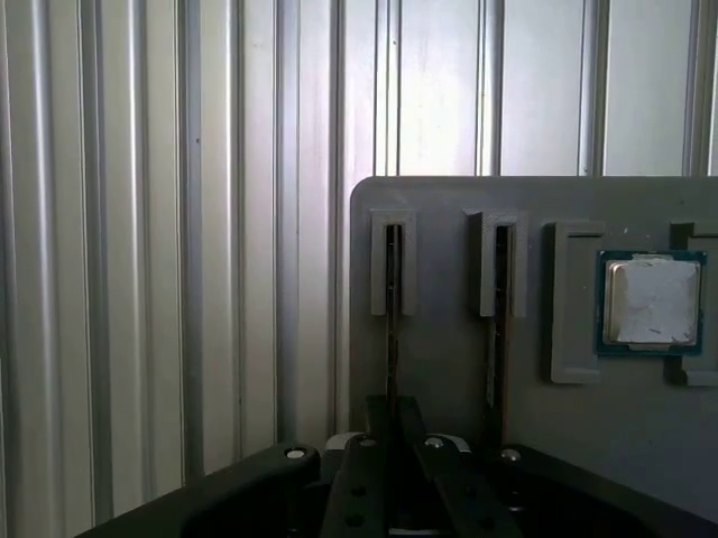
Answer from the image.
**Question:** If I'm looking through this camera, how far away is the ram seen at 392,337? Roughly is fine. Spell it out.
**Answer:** one hundred sixty-six millimetres

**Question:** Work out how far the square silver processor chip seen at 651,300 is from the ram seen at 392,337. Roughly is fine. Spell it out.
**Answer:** ninety-two millimetres

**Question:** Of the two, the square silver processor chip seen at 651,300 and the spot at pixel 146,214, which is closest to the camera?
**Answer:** the square silver processor chip seen at 651,300

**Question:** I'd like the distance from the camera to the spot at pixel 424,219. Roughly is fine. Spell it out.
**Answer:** one hundred sixty-six millimetres

